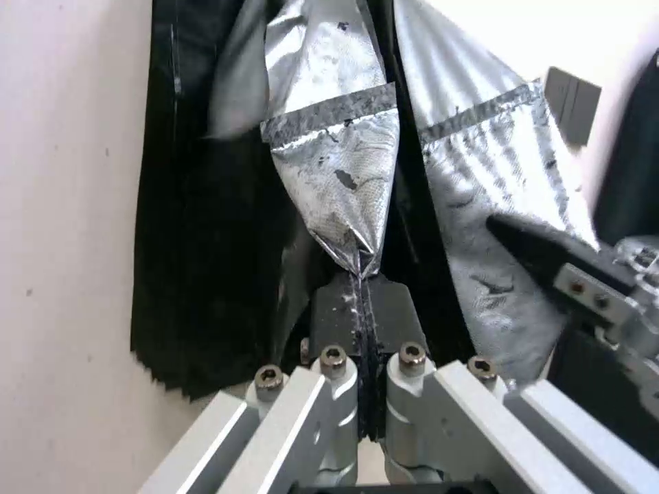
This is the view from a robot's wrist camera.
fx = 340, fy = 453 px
pixel x=51, y=95 distance to camera (inches): 11.6
3D dist pixel x=36, y=348 to pixel x=110, y=284 (inches): 3.2
pixel x=222, y=66 range from camera (inches): 11.1
range to pixel x=155, y=401 (inches): 16.1
camera-to-pixel x=36, y=348 distance (inches): 13.2
depth at pixel x=108, y=267 (inches): 13.8
pixel x=86, y=252 camera range (inches): 13.3
3D dist pixel x=108, y=267 to pixel x=86, y=252 (inches): 0.9
